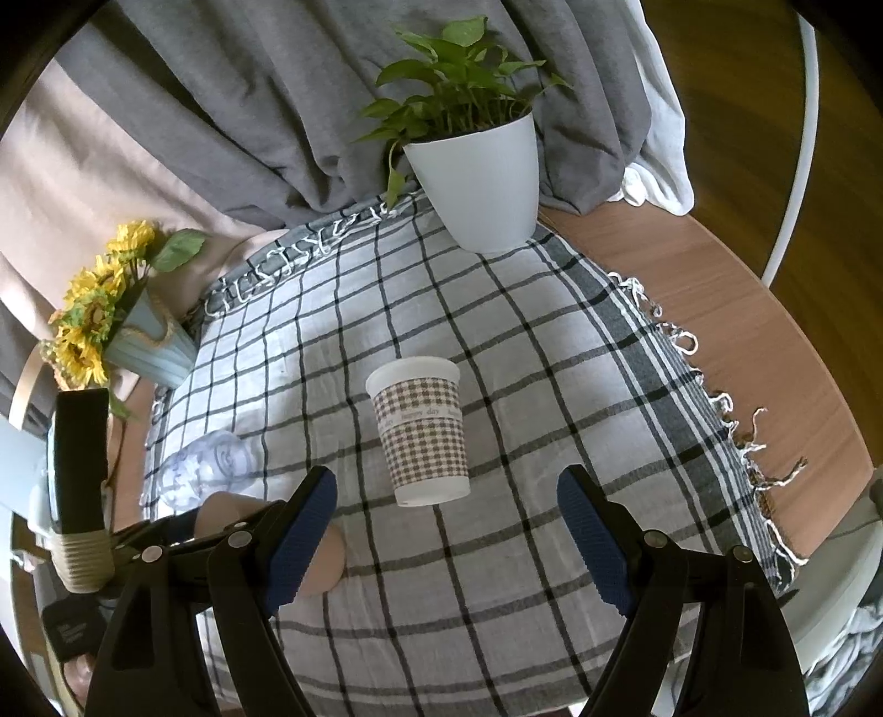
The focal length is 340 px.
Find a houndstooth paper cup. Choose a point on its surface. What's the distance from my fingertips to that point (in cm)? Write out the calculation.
Where the fingertips would meet: at (449, 472), depth ~ 12.9 cm
Houndstooth paper cup: at (423, 431), depth ~ 21.6 cm
Forward = object depth - fingertip depth = 21.6 - 12.9 = 8.7 cm
Right of the fingertips ~ -1.6 cm
Down from the fingertips ~ -0.3 cm
Straight-line distance = sqrt(forward**2 + right**2 + down**2) = sqrt(8.7**2 + (-1.6)**2 + (-0.3)**2) = 8.9 cm
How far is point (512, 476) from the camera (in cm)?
23.9
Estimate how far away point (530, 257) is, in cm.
35.2
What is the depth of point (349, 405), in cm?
31.7
